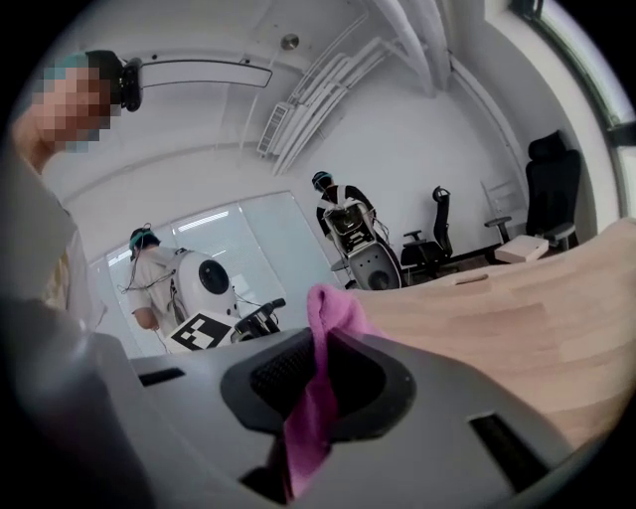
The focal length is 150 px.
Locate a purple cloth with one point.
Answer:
(316, 398)

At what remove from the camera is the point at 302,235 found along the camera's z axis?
274.4cm

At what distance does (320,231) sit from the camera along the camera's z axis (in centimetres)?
284.9

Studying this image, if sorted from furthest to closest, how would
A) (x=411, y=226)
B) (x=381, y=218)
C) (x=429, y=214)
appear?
(x=381, y=218)
(x=411, y=226)
(x=429, y=214)

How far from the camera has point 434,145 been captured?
126.2cm

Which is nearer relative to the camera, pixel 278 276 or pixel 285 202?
pixel 278 276

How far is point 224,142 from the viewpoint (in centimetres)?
194.6

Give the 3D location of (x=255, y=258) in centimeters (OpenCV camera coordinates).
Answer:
(-100.2, 6.0, 217.3)

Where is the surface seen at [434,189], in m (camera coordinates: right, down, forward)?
(1.239, -0.722, 1.348)

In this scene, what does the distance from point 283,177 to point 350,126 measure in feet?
5.169

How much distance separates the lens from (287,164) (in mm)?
2475

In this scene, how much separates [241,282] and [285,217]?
4.441ft

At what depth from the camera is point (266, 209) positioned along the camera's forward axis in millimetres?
2456

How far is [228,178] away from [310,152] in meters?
1.523

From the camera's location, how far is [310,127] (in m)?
1.846

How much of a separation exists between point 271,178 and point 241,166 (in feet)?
1.957

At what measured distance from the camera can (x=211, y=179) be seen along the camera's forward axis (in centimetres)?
195.6

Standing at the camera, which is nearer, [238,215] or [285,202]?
[238,215]
